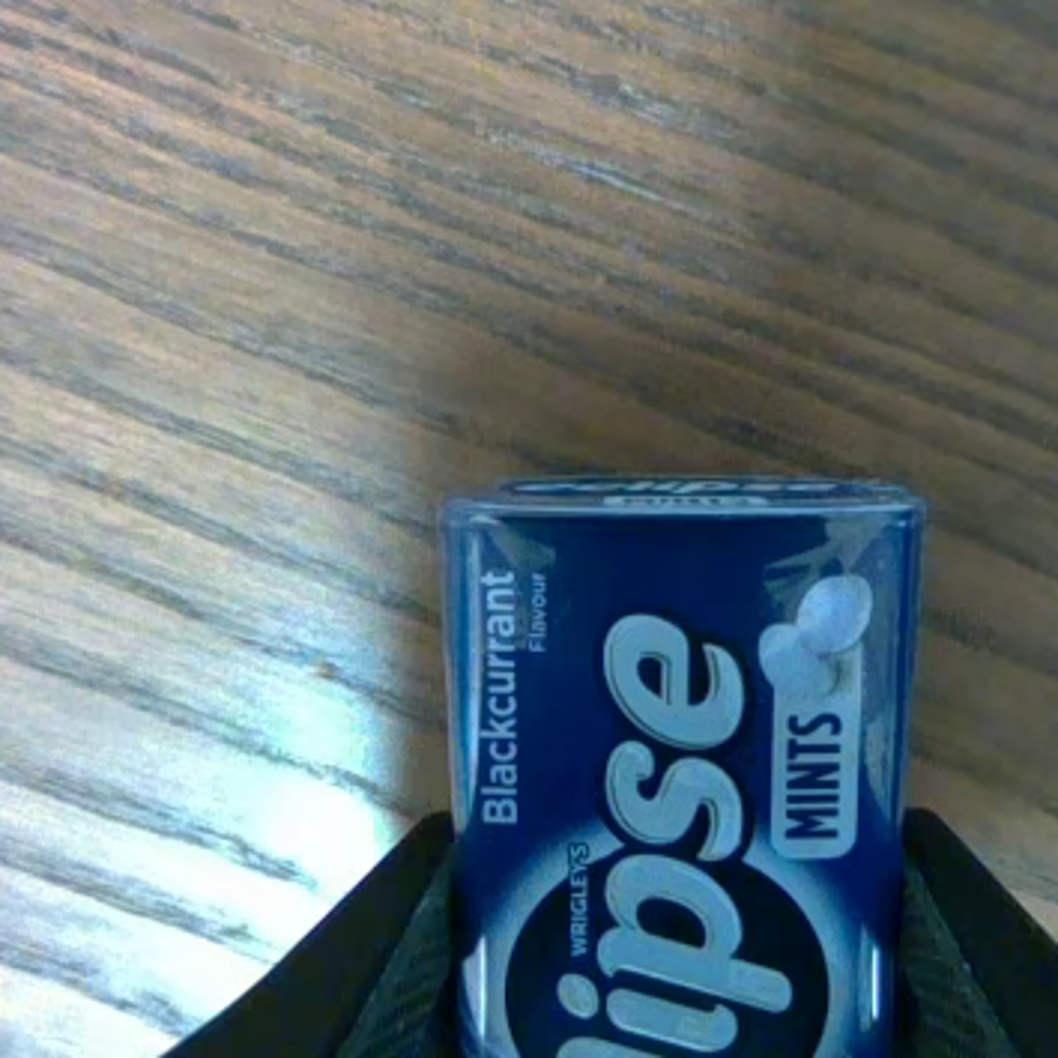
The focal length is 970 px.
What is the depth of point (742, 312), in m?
0.096
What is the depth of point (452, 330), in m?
0.096
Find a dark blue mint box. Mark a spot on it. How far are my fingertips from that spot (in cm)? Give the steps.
Where the fingertips would meet: pixel (657, 864), depth ≈ 9.5 cm
Dark blue mint box: pixel (682, 611), depth ≈ 7.5 cm
Ahead = object depth - fingertip depth = 7.5 - 9.5 = -2.0 cm
Right of the fingertips ≈ 0.2 cm
Down from the fingertips ≈ -2.7 cm
Straight-line distance = sqrt(ahead^2 + right^2 + down^2) = sqrt((-2.0)^2 + 0.2^2 + (-2.7)^2) = 3.4 cm
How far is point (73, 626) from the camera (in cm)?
10.1
